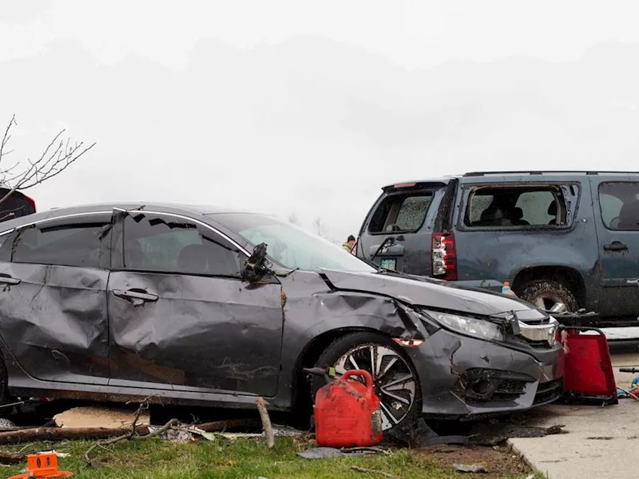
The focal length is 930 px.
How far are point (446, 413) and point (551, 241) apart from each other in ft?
14.5

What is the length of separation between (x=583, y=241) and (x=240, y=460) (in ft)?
18.6

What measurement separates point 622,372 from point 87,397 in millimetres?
5347

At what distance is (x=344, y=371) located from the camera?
19.8ft

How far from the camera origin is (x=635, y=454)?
5286 millimetres

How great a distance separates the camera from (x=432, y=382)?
5962 mm

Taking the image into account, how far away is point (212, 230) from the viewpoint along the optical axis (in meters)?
6.65

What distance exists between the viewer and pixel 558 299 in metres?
9.85

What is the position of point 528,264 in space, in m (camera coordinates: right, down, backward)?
(2.14, 0.25, -9.75)

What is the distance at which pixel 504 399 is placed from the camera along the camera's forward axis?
6.11 metres

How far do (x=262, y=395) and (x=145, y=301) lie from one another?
3.57 feet

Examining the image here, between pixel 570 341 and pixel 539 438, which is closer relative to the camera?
pixel 539 438

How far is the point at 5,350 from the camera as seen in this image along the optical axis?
681cm

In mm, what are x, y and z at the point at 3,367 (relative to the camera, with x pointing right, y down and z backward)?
(-2363, 958, -6867)

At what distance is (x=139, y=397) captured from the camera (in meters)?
6.50

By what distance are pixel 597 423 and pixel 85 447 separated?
3.36 meters

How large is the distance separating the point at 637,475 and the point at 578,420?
1.71 metres

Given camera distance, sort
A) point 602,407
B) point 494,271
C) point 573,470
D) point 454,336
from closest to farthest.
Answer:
point 573,470 → point 454,336 → point 602,407 → point 494,271

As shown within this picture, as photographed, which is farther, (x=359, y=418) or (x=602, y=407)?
(x=602, y=407)

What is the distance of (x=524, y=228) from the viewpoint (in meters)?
9.92

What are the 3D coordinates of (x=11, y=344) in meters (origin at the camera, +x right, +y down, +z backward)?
(-2.27, 0.78, -6.79)

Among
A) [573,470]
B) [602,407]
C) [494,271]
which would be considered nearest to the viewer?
[573,470]
